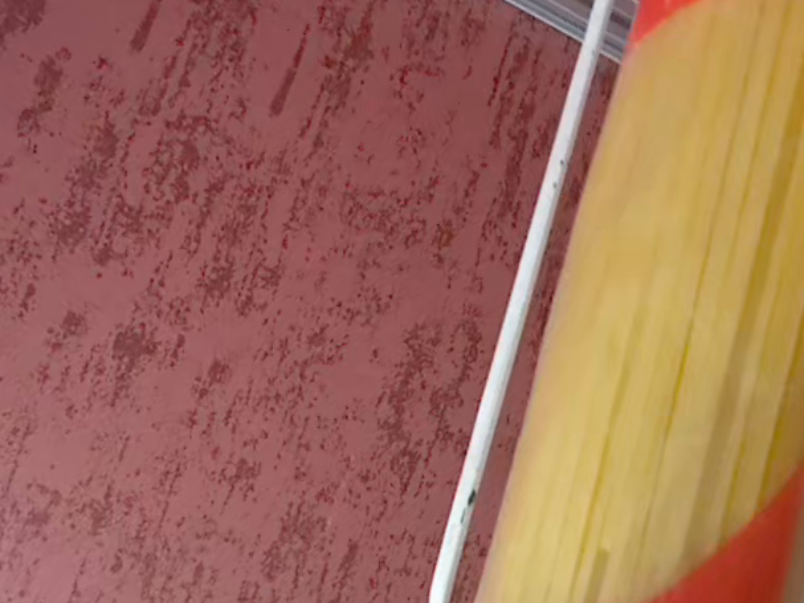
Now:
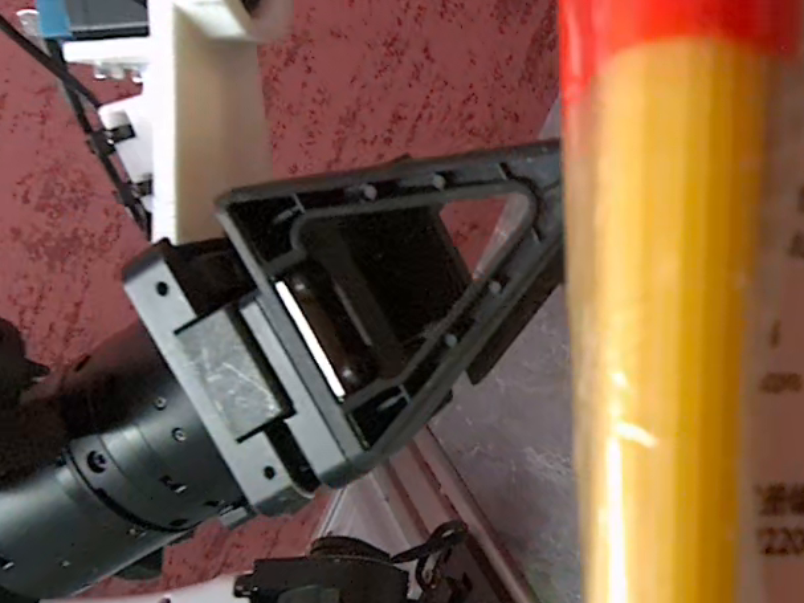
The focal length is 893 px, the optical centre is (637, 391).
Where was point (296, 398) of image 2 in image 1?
out of view
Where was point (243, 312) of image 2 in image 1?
out of view
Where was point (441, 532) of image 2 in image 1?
out of view
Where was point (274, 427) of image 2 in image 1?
out of view
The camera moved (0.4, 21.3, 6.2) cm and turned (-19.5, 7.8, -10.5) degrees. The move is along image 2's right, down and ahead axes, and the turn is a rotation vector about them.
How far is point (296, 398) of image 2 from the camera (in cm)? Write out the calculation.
In image 1: out of view, so can't triangulate
Depth ≈ 20.6 cm
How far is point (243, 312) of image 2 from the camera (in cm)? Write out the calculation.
In image 1: out of view, so can't triangulate
Depth ≈ 20.3 cm
